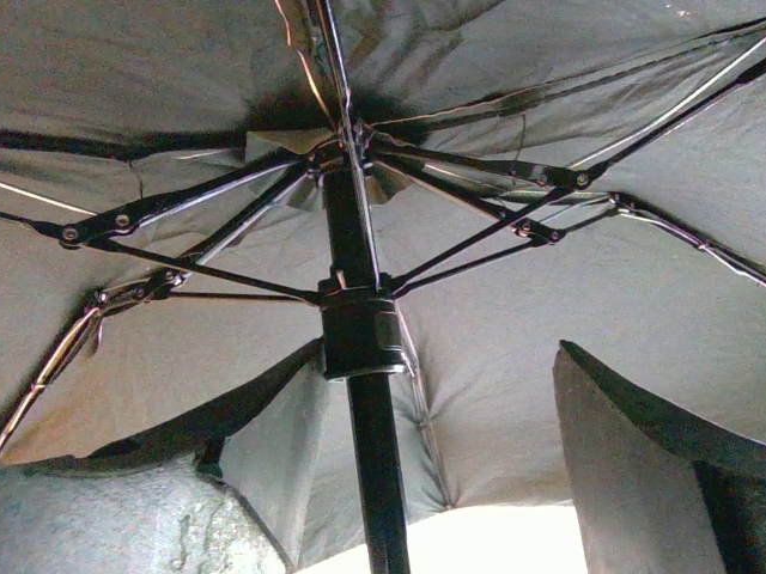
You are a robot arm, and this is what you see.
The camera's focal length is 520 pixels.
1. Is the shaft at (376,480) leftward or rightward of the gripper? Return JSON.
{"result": "left"}
